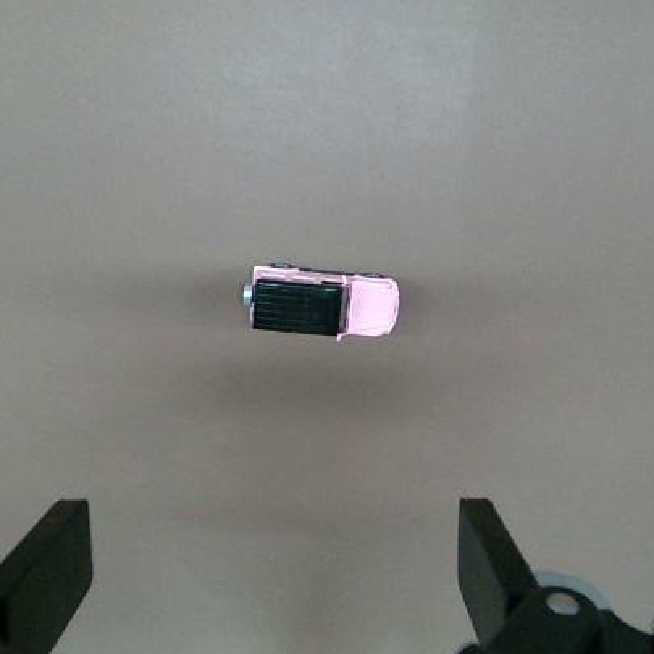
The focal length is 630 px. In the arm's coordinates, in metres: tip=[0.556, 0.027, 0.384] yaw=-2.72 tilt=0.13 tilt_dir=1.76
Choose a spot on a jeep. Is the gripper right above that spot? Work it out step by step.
Jeep: pixel (322, 307)
Where the gripper would land: (316, 250)
Gap right in the image ~ 0.006 m
Gap up in the image ~ -0.026 m
Image right, in the arm's axes = (cos(yaw), sin(yaw)) = (cos(-2.72), sin(-2.72)) = (-0.912, -0.409)
Image up, in the arm's axes = (-sin(yaw), cos(yaw)) = (0.409, -0.912)
Move = gap right * image right + gap up * image up = 0.006 * (-0.912, -0.409) + (-0.026) * (0.409, -0.912) = (-0.016, 0.021) m
Goal = tip + move = (0.556, 0.027) + (-0.016, 0.021) = (0.540, 0.048) m
Distance to move = sqrt((-0.016)**2 + 0.021**2) = 0.026 m
Lined up (within 0.02 m)? 0.026 >= 0.02, so no
